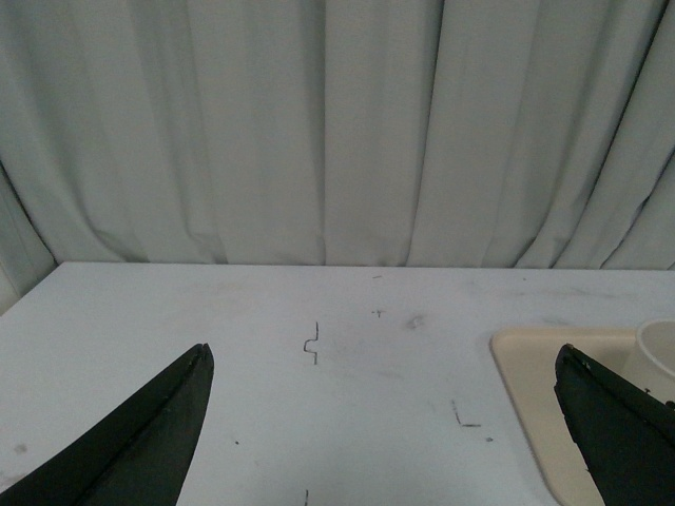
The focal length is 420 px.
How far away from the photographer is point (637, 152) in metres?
0.494

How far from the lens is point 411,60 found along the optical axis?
437mm

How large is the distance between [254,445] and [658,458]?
1.143 ft

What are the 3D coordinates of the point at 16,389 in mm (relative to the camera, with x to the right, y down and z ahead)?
(-324, 131, 421)

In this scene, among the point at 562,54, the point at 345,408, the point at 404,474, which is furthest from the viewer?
the point at 562,54

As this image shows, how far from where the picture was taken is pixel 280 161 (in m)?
0.507

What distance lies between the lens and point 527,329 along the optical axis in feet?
1.599

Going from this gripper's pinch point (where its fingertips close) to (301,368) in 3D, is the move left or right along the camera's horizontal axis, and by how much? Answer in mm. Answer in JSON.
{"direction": "left", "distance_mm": 47}

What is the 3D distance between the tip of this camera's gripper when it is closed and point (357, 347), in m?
0.382

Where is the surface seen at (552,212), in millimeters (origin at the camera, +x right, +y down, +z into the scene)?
(283, -62, 551)

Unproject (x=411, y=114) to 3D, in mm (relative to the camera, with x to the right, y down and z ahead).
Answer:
(83, -162, 470)

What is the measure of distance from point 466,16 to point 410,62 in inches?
2.62

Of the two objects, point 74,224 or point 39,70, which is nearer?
point 39,70

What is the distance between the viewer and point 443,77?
1.457 ft

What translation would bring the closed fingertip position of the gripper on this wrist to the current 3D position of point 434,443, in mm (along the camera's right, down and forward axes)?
(77, 142, 270)

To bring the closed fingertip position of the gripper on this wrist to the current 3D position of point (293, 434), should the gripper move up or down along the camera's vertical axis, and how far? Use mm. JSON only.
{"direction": "down", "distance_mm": 137}

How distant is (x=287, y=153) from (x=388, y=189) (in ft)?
0.433

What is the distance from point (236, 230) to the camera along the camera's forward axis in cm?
57.1

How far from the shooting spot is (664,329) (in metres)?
0.379

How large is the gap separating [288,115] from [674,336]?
1.456 feet

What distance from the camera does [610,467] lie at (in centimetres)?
8.2

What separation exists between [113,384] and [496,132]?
0.498 m

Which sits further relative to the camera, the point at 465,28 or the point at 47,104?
the point at 47,104

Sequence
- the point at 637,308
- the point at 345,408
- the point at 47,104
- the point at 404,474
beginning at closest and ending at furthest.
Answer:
the point at 404,474
the point at 345,408
the point at 47,104
the point at 637,308

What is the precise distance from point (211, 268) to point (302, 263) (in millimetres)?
132

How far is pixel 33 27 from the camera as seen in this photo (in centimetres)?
43.5

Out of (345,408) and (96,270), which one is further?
(96,270)
